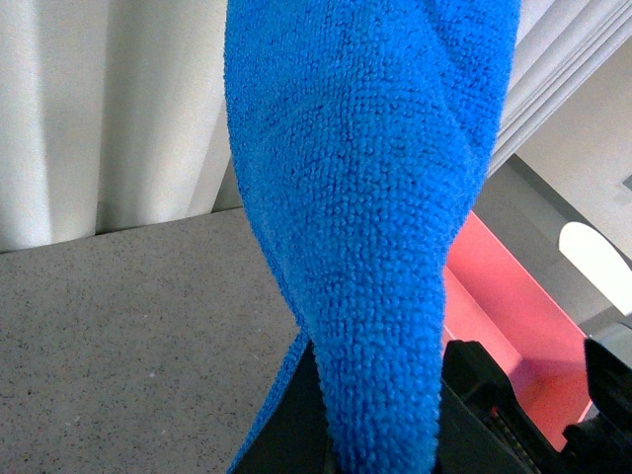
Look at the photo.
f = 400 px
The point at (158, 157) lies at roughly 17 inches from the camera.
The point at (547, 322) sits 22 inches from the camera.
The Euclidean distance from the point at (547, 322) to the point at (295, 200) measures 23 inches.
The distance between the lens and the point at (295, 200) is 3 inches.
Measured from the camera, the point at (104, 320) sits behind the point at (344, 220) by 14 inches.
The distance between the lens and the point at (286, 105) is 3 inches.
The image puts the point at (207, 125) at a depth of 16 inches.
